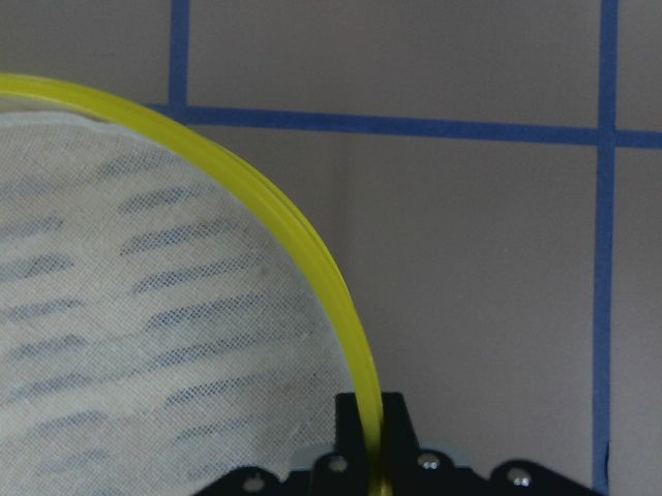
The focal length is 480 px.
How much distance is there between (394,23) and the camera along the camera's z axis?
0.259 m

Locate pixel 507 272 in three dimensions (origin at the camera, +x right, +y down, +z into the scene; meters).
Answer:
(0.092, 0.015, 0.259)

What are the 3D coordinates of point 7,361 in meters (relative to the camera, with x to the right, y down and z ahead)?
(-0.118, 0.042, 0.170)

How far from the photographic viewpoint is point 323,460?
0.115m

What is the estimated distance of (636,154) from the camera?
0.262 metres

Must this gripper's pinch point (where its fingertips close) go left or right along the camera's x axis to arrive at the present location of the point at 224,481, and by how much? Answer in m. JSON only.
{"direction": "left", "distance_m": 0.036}

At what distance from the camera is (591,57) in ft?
0.859

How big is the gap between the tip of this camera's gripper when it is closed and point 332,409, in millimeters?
14

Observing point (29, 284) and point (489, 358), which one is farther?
point (489, 358)

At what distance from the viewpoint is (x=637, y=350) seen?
26.1cm

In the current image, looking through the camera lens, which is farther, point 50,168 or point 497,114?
point 497,114

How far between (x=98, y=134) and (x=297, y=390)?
110 mm

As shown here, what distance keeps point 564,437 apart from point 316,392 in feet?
0.556

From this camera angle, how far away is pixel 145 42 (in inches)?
10.03

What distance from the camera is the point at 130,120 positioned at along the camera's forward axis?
0.128 m

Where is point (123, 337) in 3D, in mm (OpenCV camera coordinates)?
(-77, 33, 172)

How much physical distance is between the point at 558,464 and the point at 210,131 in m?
0.260

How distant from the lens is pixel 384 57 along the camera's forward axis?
258 millimetres

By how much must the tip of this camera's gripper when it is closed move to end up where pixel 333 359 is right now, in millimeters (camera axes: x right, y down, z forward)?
(-12, -21, 3)

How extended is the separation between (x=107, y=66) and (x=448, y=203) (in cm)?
19.7

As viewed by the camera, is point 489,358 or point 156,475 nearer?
point 156,475

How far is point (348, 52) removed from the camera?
258 millimetres

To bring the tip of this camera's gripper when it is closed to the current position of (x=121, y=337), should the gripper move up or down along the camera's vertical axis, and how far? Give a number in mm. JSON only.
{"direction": "up", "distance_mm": 27}
